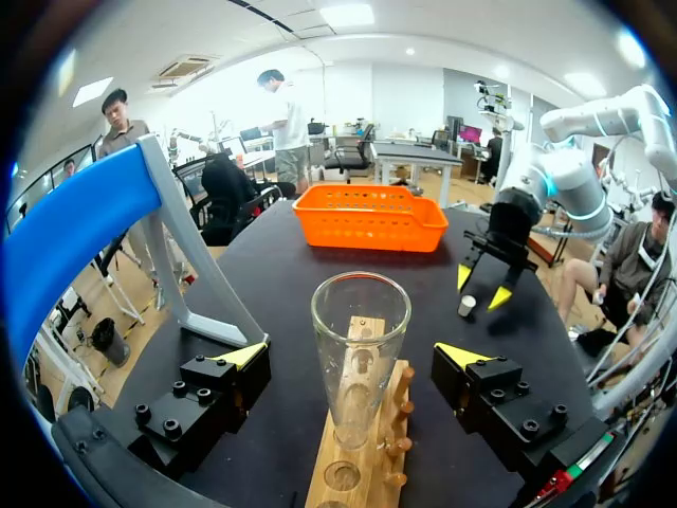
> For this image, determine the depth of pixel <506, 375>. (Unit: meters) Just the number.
0.058
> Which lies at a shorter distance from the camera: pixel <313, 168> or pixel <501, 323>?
pixel <501, 323>
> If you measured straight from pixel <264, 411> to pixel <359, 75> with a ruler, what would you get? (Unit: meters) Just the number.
5.383
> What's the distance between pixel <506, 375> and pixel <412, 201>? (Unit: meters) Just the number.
0.489
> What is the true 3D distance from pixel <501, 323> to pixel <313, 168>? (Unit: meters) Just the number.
3.638
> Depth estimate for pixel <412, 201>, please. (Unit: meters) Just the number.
0.500
